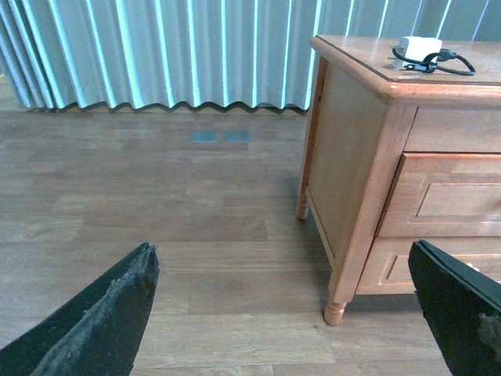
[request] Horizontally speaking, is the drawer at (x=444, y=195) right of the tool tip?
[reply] Yep
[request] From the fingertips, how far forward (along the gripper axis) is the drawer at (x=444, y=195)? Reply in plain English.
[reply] Around 303 millimeters to go.
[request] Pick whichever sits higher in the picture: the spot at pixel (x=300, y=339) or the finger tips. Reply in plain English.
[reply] The finger tips are higher in the picture.
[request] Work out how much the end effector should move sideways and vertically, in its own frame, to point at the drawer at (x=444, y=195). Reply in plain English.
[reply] Move the gripper 268 millimeters right and 159 millimeters down.
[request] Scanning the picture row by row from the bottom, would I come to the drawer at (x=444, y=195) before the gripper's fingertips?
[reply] Nope.
